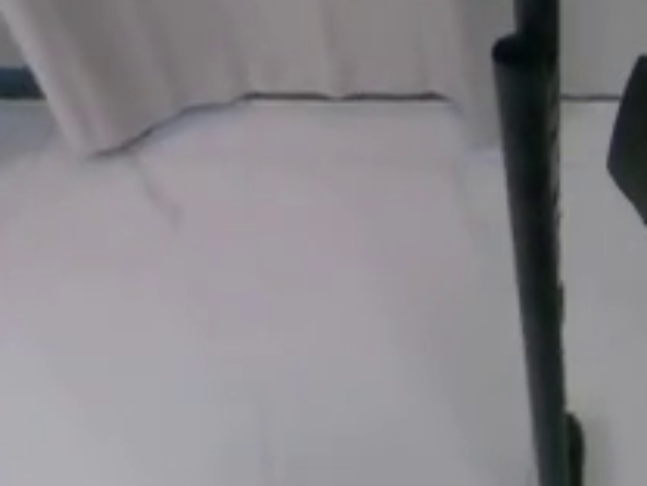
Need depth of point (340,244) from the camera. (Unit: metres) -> 1.426 m.
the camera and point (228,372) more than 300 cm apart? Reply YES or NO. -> NO.
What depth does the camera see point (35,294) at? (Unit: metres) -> 1.444 m.
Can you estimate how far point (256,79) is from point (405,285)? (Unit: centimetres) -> 43.7 cm.
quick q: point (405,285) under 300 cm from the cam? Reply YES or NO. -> YES.
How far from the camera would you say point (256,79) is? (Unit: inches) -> 63.0 in.
